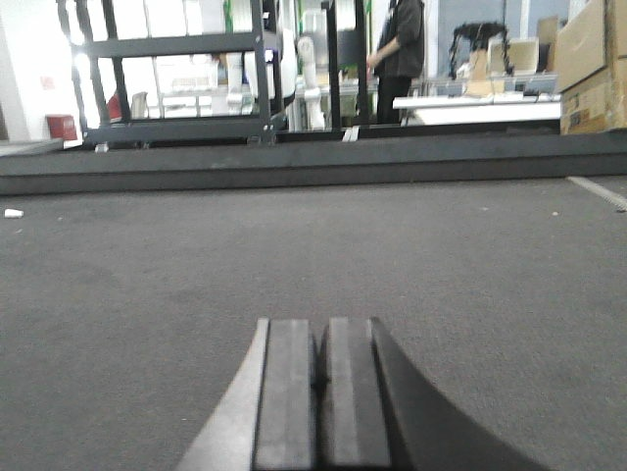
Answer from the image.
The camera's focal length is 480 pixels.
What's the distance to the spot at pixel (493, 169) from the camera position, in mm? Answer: 879 mm
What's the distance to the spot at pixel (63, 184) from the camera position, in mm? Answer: 986 mm
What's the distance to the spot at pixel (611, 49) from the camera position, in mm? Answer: 813 mm
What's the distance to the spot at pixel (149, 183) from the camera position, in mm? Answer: 967 mm
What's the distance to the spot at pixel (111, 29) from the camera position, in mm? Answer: 1908 mm
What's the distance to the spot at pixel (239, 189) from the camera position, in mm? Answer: 950 mm
